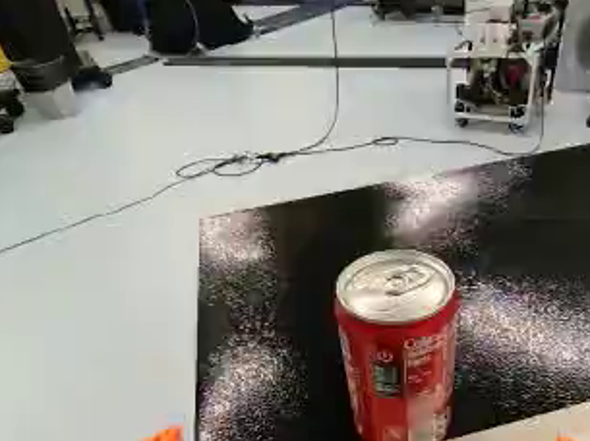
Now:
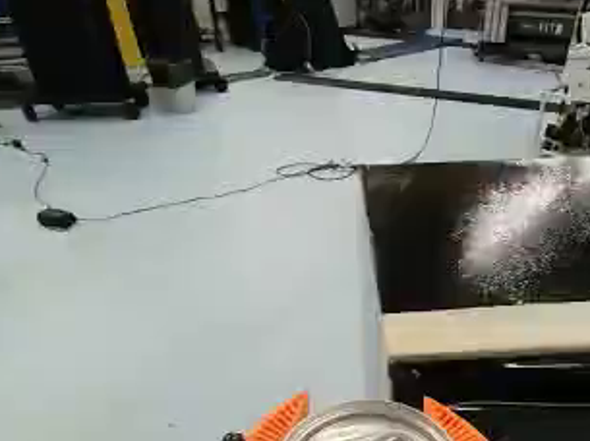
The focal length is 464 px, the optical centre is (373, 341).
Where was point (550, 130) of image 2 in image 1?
[460, 90]
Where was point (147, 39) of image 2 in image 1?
[10, 39]
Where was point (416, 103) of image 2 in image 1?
[318, 74]
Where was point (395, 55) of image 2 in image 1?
[292, 22]
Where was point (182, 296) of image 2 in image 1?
[84, 340]
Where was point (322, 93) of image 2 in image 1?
[217, 75]
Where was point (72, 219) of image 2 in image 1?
out of view
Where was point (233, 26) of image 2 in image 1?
[110, 10]
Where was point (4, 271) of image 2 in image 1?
out of view
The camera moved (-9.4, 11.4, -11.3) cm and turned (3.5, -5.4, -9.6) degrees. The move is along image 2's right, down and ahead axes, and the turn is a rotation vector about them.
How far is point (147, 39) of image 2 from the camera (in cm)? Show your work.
In image 1: (10, 39)
Lens distortion: too large to triangulate
Estimated depth ≈ 410.7 cm
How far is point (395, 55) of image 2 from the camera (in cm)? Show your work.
In image 1: (292, 22)
Lens distortion: small
Without the rotation = (292, 22) rotated by (-3.5, 5.4, 9.6) degrees = (388, 59)
Disparity in x = 388 − 395 = -7 px, too small to triangulate
Estimated depth ≈ 592.0 cm
